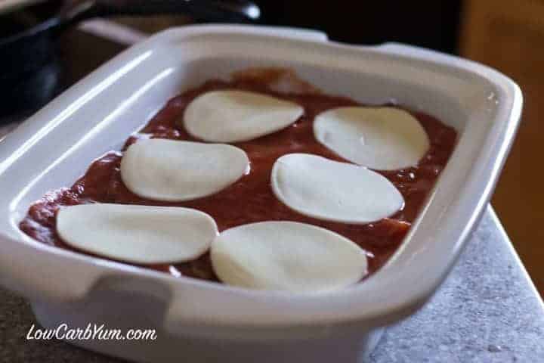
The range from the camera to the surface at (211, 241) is 56.8 cm.
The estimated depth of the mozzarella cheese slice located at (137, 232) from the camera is 57.0 cm.
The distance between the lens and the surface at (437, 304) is 60.0 cm.
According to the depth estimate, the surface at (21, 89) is 75.8 cm from the camera.
